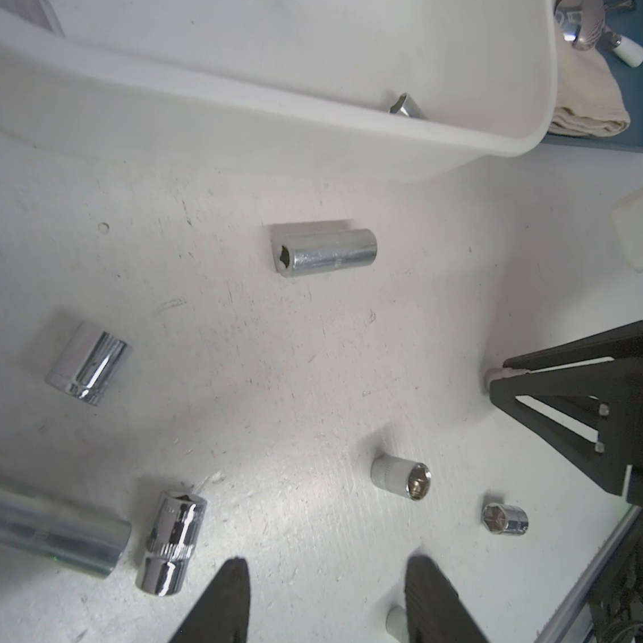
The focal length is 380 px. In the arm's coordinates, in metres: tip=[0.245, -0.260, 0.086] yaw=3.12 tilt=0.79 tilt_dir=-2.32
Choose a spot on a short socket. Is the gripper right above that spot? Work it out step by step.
Short socket: pixel (177, 526)
Spot straight below the gripper: (208, 495)
Offset right in the image ≈ -0.016 m
Offset up in the image ≈ -0.004 m
Image right, in the arm's axes = (cos(yaw), sin(yaw)) = (cos(3.12), sin(3.12)) = (-1.000, 0.022)
Image up, in the arm's axes = (-sin(yaw), cos(yaw)) = (-0.022, -1.000)
Move = offset right * image right + offset up * image up = -0.016 * (-1.000, 0.022) + (-0.004) * (-0.022, -1.000) = (0.016, 0.004) m
Goal = tip + move = (0.245, -0.260) + (0.016, 0.004) = (0.261, -0.256) m
Length of the move = sqrt(0.016^2 + 0.004^2) = 0.016 m
Lined up (within 0.02 m)? 0.016 < 0.02, so yes
